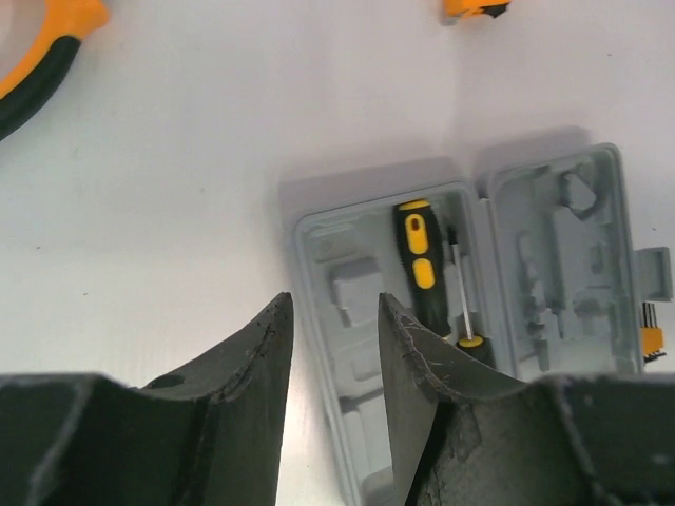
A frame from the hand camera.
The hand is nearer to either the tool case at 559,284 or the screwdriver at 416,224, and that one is the screwdriver.
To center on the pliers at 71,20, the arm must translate left.
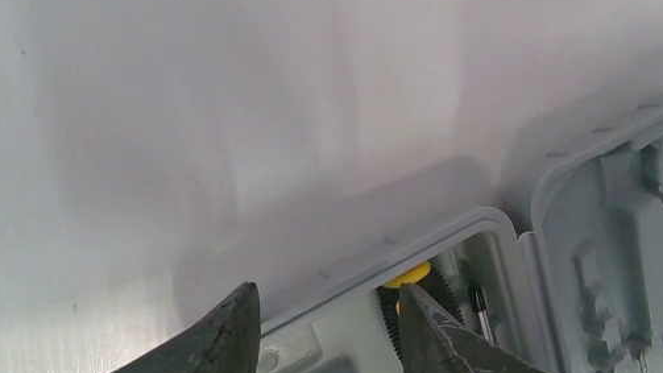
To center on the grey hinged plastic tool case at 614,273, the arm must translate right.
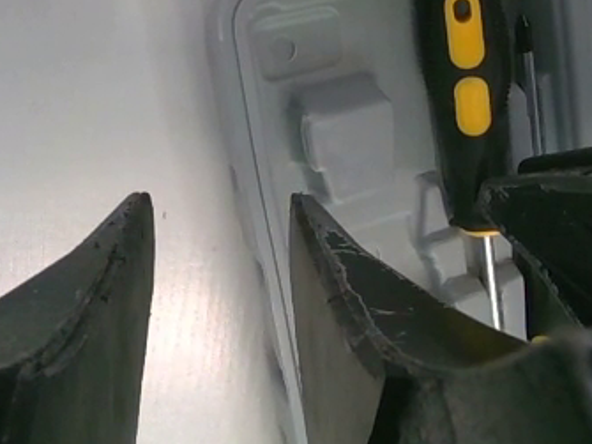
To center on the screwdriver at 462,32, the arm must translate right.
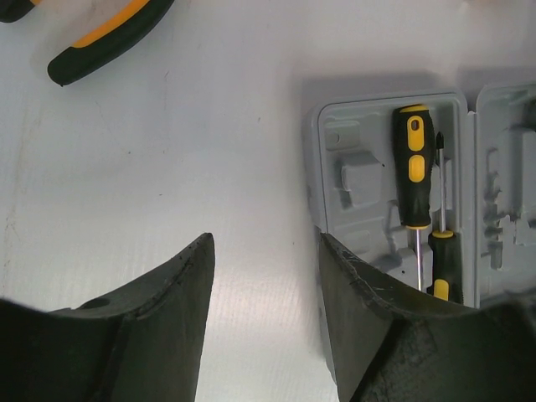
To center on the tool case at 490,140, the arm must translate right.
